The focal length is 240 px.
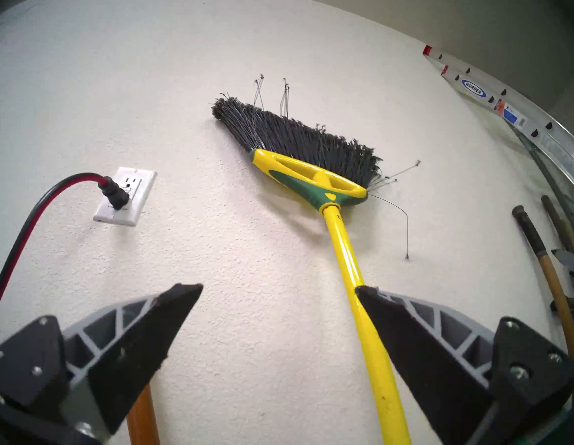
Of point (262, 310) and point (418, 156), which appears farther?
point (418, 156)

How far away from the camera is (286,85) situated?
700 millimetres

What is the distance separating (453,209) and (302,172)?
0.433 metres

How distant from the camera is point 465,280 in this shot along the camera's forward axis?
0.470 metres

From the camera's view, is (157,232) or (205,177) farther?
(205,177)

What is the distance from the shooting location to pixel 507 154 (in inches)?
36.67

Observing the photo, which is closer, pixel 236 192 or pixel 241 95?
pixel 236 192

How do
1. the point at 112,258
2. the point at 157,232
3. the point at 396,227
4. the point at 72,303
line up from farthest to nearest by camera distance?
the point at 396,227
the point at 157,232
the point at 112,258
the point at 72,303

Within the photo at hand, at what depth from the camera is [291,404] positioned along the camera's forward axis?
282 mm

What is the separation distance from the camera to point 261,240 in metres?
0.399

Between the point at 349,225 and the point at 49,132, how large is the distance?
0.648m

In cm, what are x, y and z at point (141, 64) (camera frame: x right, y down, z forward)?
(-40.9, -45.1, 60.0)

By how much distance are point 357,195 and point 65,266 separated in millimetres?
468

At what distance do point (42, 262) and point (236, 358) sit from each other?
0.314 metres

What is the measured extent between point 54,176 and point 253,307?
41.8cm

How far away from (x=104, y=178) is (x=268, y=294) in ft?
0.940

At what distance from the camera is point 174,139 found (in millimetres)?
472

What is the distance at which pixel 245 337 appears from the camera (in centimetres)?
31.3

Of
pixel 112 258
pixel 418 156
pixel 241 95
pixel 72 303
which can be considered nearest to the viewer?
pixel 72 303

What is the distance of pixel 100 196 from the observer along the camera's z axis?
0.364m

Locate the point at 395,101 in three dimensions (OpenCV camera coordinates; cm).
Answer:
(40.0, -44.3, 84.9)

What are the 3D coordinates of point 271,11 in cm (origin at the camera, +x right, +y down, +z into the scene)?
(-7.7, -112.1, 114.2)

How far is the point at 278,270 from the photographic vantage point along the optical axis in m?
0.378
